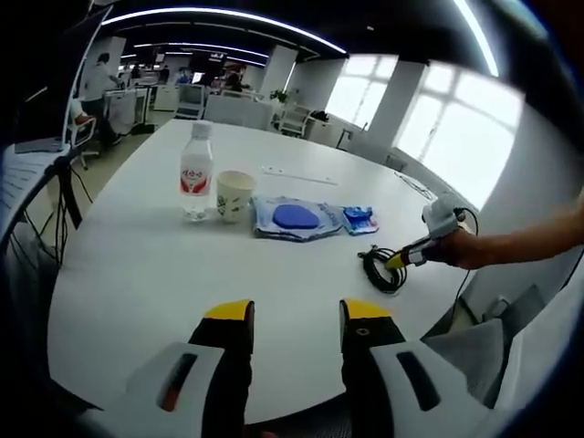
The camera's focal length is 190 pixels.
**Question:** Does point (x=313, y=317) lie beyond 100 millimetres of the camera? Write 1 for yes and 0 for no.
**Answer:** 1

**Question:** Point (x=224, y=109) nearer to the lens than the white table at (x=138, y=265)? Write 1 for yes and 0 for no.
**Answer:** 0

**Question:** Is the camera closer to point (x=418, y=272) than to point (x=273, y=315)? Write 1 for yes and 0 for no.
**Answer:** 0

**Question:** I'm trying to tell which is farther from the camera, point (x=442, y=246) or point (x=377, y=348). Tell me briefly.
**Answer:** Point (x=442, y=246) is further.

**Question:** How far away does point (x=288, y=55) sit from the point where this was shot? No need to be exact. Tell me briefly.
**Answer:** Approximately 4265 millimetres.

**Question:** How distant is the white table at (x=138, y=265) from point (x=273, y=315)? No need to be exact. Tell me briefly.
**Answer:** Best guess: 211 millimetres.

